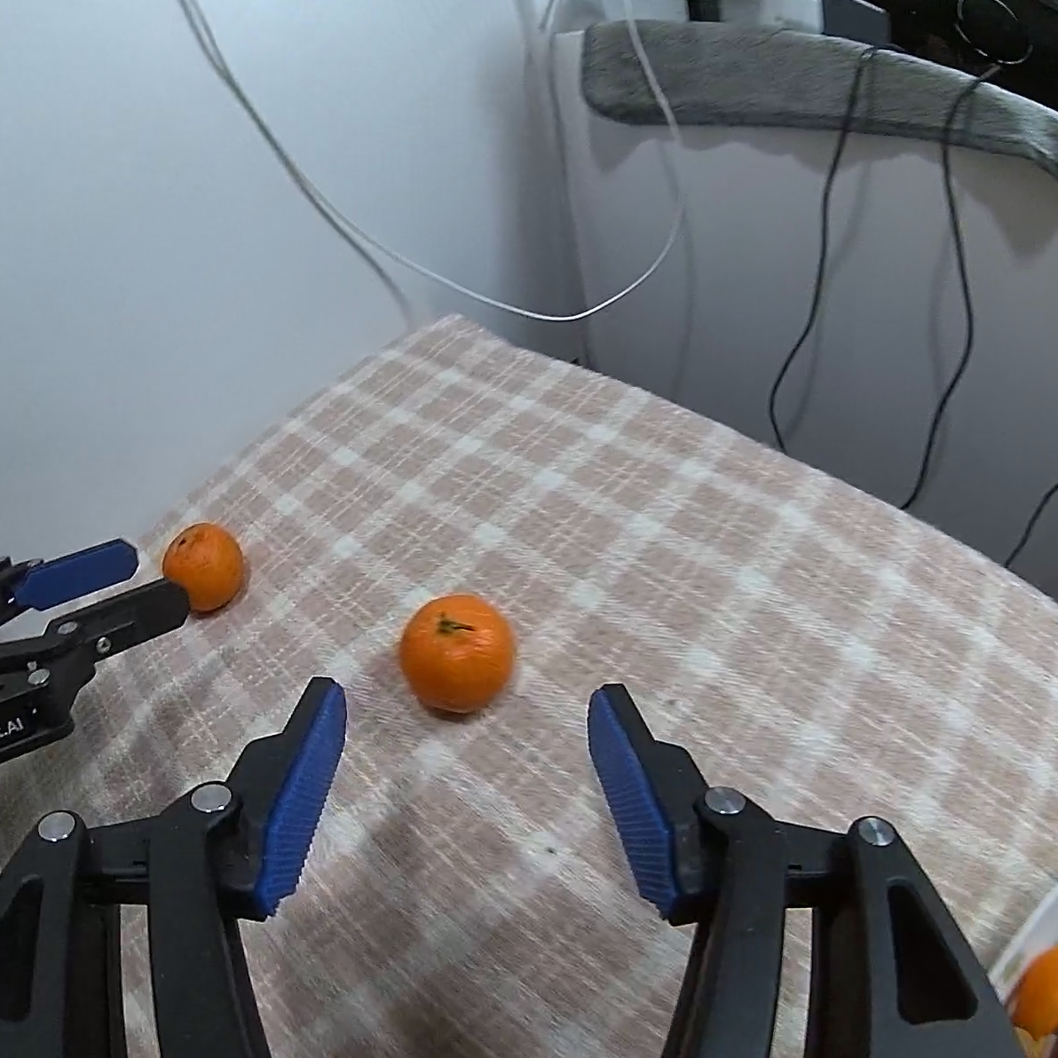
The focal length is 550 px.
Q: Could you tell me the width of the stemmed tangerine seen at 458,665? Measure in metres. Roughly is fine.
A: 0.04 m.
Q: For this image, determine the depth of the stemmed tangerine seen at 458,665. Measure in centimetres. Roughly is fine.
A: 16 cm.
